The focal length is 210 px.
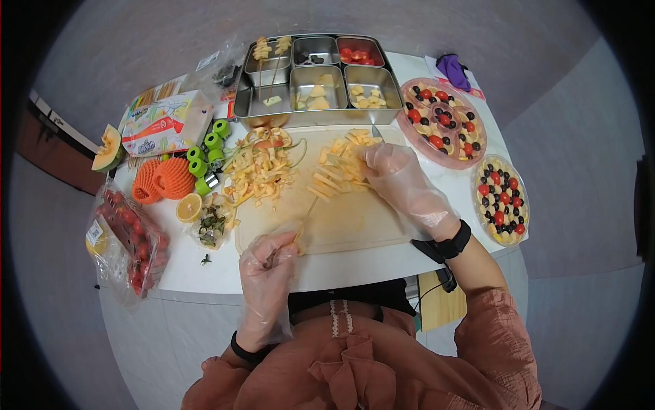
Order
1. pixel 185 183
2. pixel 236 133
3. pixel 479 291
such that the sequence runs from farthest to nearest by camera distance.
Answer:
pixel 236 133 → pixel 185 183 → pixel 479 291

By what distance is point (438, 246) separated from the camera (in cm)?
29.5

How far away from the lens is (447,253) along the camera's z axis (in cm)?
28.4

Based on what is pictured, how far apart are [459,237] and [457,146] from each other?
24.5 cm

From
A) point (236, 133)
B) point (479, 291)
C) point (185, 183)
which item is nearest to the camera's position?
point (479, 291)

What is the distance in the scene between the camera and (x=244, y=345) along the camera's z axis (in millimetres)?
241

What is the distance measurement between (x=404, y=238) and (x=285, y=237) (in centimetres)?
20.8

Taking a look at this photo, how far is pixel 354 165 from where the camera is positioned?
0.36 m

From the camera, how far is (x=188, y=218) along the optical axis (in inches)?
11.78

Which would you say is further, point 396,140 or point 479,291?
point 396,140

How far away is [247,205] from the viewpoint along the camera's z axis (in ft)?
1.15

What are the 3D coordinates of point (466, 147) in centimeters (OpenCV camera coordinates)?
(32.1, -14.4, 40.4)

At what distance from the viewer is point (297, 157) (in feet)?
1.23

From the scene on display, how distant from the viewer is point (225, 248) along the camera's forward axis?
0.34m

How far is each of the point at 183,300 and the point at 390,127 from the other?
4.285 feet

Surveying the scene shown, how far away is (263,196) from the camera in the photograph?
1.151 feet

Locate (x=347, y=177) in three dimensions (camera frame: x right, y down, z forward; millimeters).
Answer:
(29, -54, 361)

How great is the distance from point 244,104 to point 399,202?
0.38 m

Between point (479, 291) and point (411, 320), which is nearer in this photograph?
point (479, 291)

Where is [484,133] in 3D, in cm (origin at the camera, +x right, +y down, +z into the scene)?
(39.7, -19.4, 40.9)

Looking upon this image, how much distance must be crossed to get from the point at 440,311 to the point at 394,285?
300 mm

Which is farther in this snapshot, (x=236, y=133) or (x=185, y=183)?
(x=236, y=133)

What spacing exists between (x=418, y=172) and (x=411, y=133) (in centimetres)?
15.2
